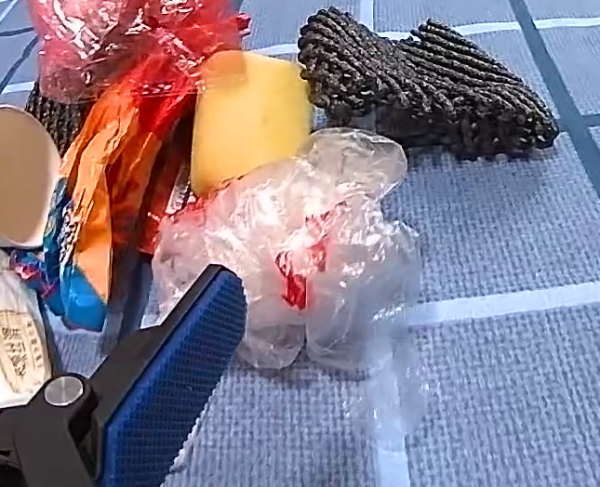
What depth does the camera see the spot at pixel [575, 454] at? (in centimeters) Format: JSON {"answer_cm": 16.1}
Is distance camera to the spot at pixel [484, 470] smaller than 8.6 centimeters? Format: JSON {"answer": false}
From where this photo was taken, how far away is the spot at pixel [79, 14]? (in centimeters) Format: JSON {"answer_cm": 22.8}
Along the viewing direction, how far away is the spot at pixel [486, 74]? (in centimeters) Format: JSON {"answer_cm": 27.5}
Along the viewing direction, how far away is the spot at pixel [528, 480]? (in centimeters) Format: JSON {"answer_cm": 16.1}
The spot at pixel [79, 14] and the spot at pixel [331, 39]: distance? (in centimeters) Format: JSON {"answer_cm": 12.2}
